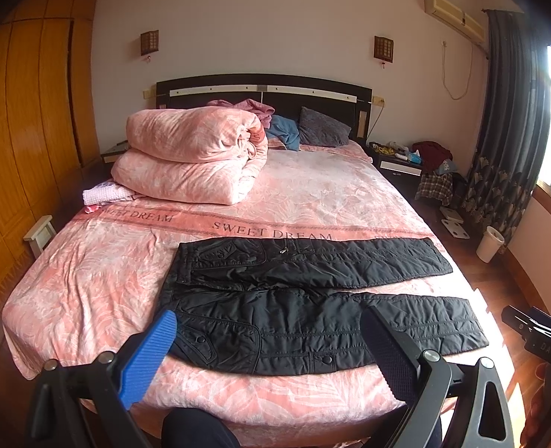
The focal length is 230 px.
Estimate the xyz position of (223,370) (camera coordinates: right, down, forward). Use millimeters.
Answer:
(-100, 283, 369)

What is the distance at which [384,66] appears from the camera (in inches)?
62.21

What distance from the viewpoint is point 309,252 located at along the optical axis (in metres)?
0.668

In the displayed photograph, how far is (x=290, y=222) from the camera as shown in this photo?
0.837m

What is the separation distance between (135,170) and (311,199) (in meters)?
0.801

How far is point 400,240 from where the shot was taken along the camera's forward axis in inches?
30.52

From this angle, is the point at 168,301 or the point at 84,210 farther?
the point at 84,210

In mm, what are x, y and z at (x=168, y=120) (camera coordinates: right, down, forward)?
(-456, -460, 840)

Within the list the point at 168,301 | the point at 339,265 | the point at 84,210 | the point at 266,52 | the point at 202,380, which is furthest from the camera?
the point at 266,52

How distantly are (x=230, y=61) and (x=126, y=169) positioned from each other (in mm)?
1418

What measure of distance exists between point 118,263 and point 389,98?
2.374m

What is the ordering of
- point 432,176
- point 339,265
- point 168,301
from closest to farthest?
point 168,301 < point 339,265 < point 432,176

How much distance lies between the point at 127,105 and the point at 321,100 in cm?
188.7

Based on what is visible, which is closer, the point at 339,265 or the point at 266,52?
the point at 339,265

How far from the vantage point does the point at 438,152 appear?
1.753 meters

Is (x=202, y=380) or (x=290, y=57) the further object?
(x=290, y=57)

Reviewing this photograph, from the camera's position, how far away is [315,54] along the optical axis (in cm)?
157.7

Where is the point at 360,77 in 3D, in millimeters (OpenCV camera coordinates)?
(774, -1345, 1668)

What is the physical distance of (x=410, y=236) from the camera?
0.826 meters

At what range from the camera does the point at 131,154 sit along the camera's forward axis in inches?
34.72

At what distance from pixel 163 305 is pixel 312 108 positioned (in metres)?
1.874

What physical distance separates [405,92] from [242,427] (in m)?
2.565

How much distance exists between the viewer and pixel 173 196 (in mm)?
877
